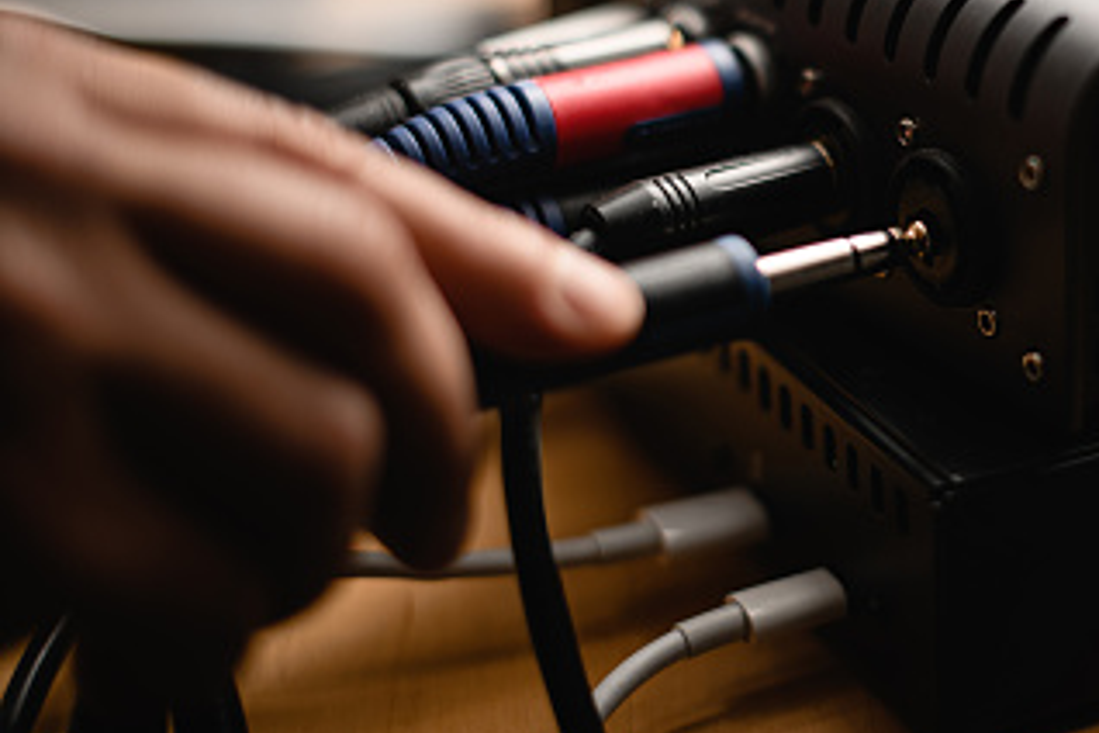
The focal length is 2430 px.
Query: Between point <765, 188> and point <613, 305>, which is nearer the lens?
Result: Point <613, 305>.
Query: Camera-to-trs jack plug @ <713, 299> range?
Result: 379 millimetres.
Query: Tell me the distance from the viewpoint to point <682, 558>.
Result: 470 millimetres.
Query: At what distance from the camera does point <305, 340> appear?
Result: 334 millimetres.
